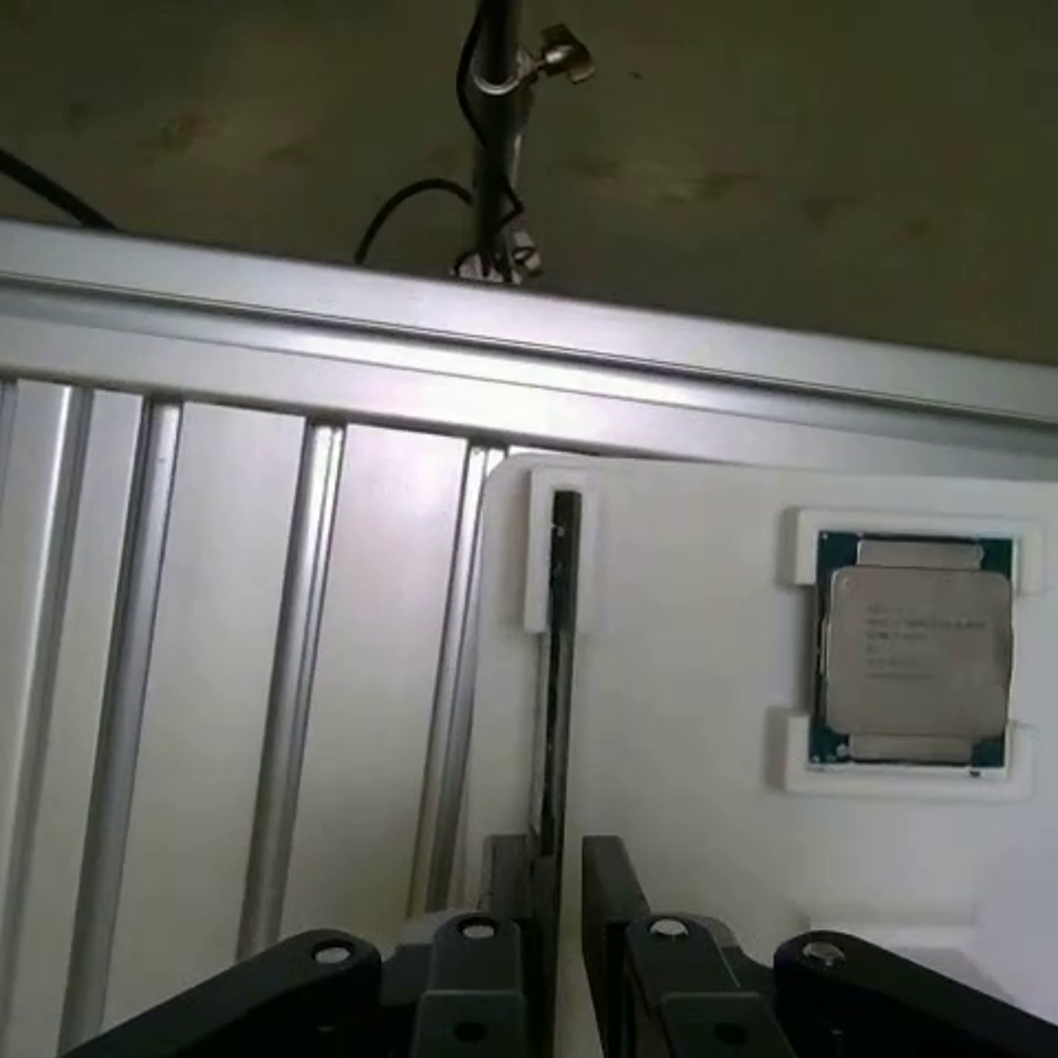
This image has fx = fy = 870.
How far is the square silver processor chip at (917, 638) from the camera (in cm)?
19.2
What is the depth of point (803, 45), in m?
1.10
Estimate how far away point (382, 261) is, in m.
1.06
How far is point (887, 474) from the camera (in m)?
0.21
